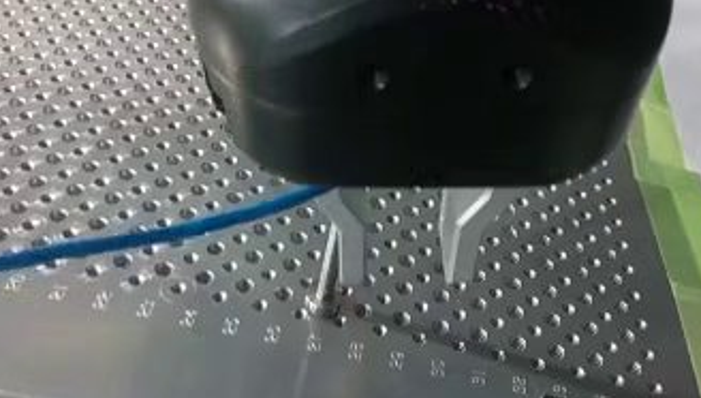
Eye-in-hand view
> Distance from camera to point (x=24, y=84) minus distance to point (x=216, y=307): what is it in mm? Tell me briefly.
By about 97 mm.
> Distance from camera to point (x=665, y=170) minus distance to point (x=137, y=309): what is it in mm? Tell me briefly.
By about 158 mm.
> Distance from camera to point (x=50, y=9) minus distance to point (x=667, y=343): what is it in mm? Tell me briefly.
By about 131 mm.
